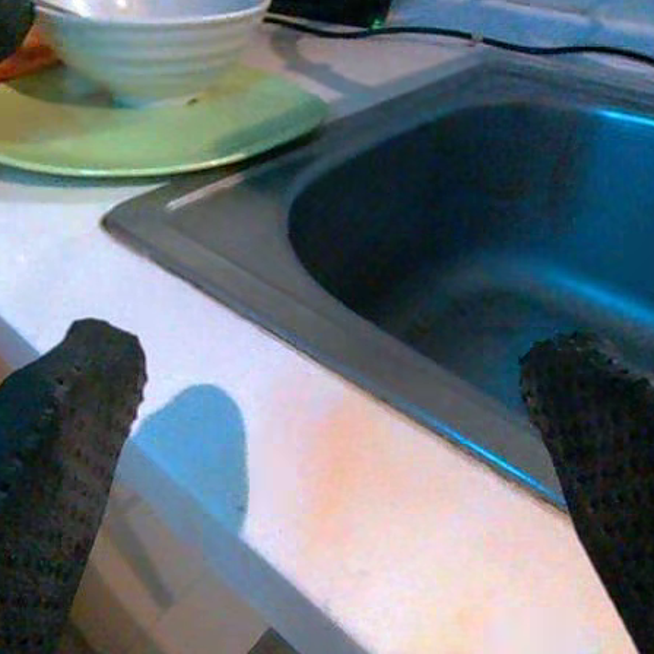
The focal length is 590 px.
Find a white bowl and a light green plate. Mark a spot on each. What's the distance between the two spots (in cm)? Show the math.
White bowl: pixel (187, 27), depth ≈ 33.2 cm
Light green plate: pixel (51, 121), depth ≈ 35.3 cm
Difference across the image ≈ 9.8 cm
Depth difference = 35.3 - 33.2 = 2.1 cm
Straight-line distance = sqrt(difference across the image^2 + depth difference^2) = sqrt(9.8^2 + 2.1^2) = 10.0 cm
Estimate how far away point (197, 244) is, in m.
0.264
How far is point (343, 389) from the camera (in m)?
0.195
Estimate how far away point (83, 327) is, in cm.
9.1
